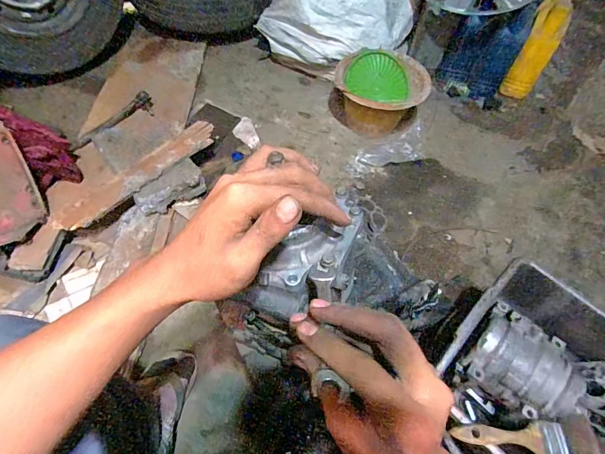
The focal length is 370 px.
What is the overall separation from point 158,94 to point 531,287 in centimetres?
107.0

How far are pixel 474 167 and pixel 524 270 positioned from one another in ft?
1.735

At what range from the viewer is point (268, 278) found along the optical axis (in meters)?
0.304

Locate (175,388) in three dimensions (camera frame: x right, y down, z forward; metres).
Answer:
(-0.238, 0.303, 0.696)

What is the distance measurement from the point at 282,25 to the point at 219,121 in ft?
1.213

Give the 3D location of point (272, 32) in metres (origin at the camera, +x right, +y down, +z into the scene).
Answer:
(-0.095, -0.605, 1.158)

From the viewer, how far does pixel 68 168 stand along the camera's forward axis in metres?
0.922

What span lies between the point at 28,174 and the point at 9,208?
0.085m

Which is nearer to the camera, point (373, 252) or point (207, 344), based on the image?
point (373, 252)

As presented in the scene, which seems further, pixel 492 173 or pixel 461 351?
pixel 492 173

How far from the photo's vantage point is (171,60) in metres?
1.203

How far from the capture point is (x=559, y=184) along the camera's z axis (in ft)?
3.514

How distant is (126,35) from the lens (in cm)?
119.0

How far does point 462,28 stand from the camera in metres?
1.129

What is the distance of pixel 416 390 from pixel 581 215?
106.2cm

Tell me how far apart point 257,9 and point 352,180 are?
72.3 cm

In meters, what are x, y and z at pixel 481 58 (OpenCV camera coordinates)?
(0.557, -0.526, 1.173)

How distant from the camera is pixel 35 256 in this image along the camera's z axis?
0.820 metres

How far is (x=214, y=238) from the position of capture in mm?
251

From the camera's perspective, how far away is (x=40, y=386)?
0.771ft

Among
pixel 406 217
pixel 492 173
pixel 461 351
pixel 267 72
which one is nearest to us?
pixel 461 351

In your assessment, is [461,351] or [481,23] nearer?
[461,351]

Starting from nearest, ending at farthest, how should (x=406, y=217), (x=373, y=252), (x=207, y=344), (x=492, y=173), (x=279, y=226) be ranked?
(x=279, y=226), (x=373, y=252), (x=207, y=344), (x=406, y=217), (x=492, y=173)
